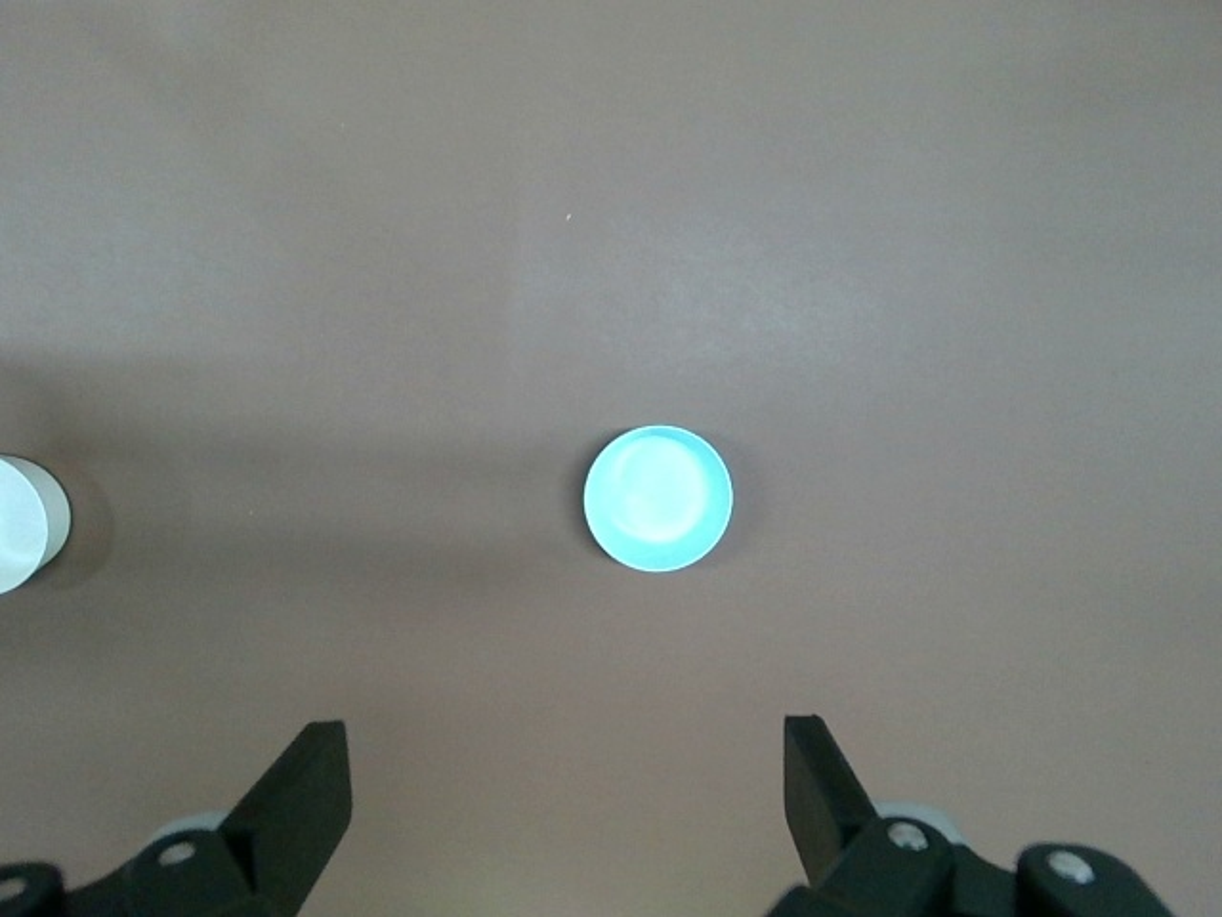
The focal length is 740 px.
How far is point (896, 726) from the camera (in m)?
0.669
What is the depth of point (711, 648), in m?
0.660
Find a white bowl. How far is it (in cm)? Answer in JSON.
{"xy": [21, 528], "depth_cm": 57.6}
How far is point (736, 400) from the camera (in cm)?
63.3
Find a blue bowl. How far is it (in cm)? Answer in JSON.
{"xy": [659, 495], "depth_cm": 62.4}
